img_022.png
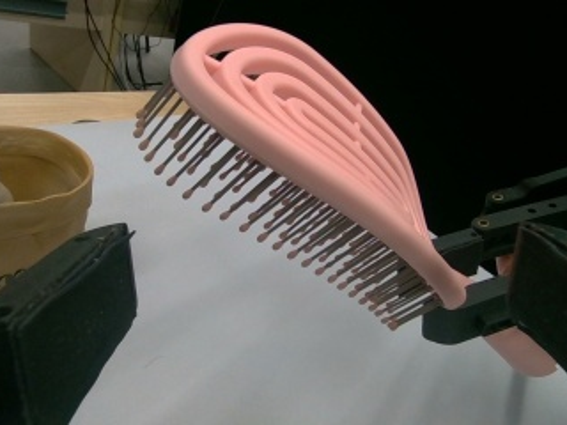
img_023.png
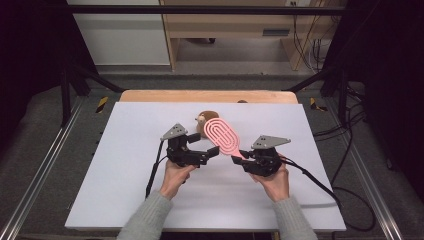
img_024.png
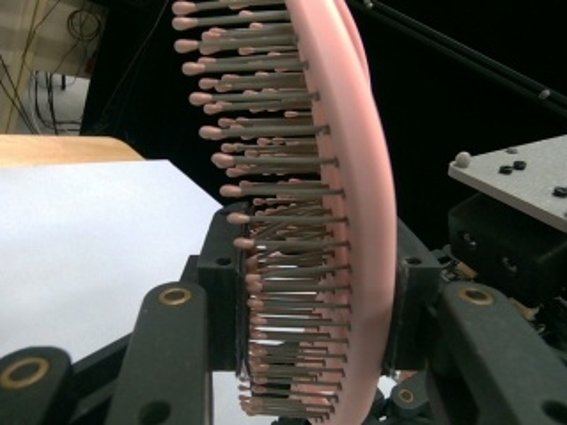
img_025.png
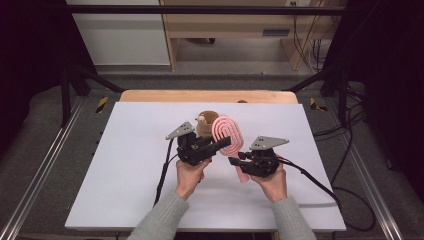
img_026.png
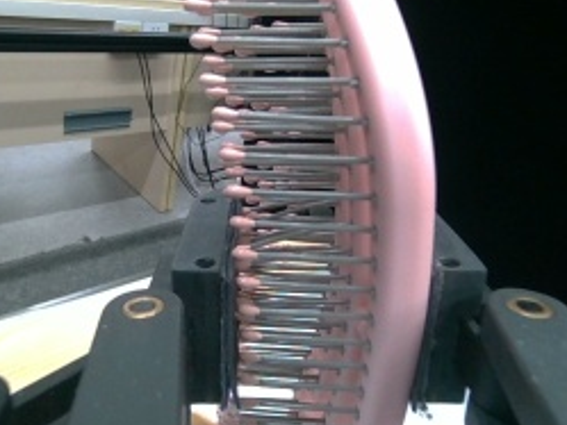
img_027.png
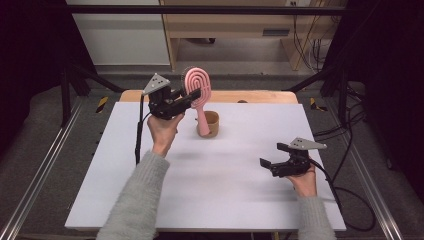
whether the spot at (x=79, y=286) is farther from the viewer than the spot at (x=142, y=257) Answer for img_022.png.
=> Nope
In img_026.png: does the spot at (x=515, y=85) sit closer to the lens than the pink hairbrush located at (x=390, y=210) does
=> Nope
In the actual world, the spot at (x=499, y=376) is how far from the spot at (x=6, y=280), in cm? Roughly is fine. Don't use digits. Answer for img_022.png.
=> Thirty-five centimetres
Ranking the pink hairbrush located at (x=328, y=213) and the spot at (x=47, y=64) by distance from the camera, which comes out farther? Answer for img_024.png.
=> The spot at (x=47, y=64)
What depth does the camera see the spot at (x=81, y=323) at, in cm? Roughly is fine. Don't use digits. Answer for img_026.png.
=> Forty-five centimetres
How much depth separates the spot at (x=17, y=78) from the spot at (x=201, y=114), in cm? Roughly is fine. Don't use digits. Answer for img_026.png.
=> Forty-eight centimetres
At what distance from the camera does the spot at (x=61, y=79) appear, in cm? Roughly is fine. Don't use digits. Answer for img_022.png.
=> One hundred sixty-five centimetres
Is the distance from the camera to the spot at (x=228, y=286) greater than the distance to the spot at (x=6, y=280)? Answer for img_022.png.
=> Yep
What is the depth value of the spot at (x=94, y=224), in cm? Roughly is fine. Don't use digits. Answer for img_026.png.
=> One hundred sixty-two centimetres
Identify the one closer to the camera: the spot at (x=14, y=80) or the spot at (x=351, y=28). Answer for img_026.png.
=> The spot at (x=351, y=28)
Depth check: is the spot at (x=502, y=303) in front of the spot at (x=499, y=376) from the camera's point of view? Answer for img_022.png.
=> Yep
